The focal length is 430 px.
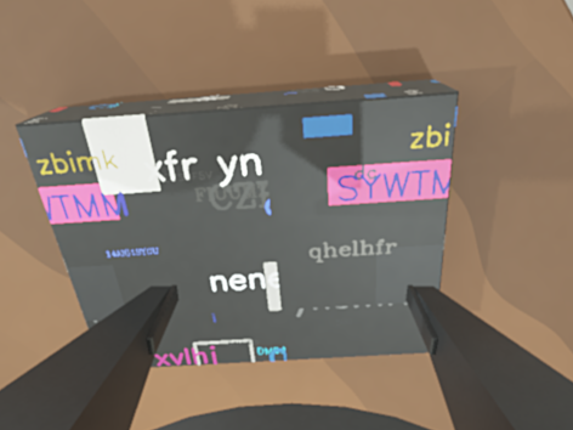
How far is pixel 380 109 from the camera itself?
0.149 m

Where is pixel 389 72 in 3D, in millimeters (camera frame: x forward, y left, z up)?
(173, -41, 57)

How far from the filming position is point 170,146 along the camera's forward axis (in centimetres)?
15.6

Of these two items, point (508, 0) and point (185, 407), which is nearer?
point (508, 0)

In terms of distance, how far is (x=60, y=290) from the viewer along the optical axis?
0.221 meters

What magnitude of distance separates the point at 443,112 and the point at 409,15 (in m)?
0.044

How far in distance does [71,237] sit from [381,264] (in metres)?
0.126

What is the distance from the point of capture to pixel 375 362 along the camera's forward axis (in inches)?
9.40

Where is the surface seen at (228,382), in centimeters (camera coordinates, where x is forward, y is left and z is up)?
(24.7, 3.3, -9.7)

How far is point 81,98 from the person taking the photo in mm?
180

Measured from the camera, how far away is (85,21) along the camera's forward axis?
0.167m

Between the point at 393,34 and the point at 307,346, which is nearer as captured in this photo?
the point at 393,34

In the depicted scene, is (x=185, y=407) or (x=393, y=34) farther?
(x=185, y=407)

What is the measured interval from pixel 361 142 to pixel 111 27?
10.6 centimetres

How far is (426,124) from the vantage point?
0.151 meters

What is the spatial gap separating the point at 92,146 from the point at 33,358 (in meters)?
0.154

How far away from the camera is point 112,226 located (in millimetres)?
170

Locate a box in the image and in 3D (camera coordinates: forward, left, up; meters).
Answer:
[255, 214], at (0.167, 0.012, 0.000)
